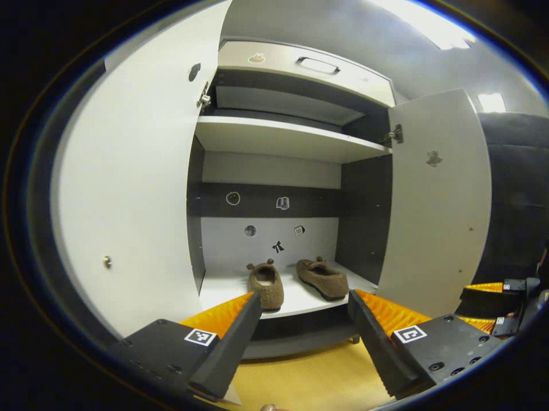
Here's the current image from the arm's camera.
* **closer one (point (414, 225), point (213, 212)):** Point (414, 225).
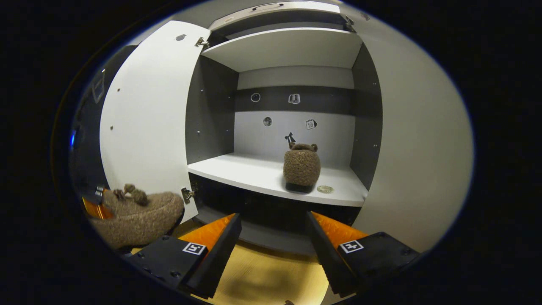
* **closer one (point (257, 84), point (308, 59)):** Point (308, 59).
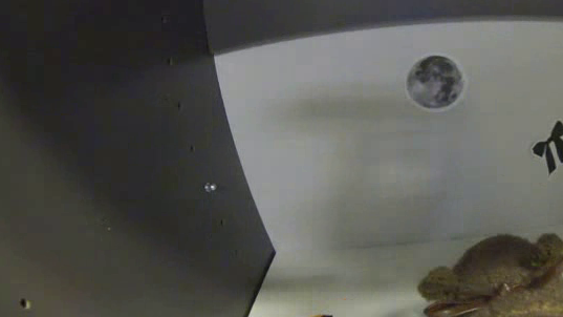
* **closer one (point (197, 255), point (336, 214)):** Point (197, 255).
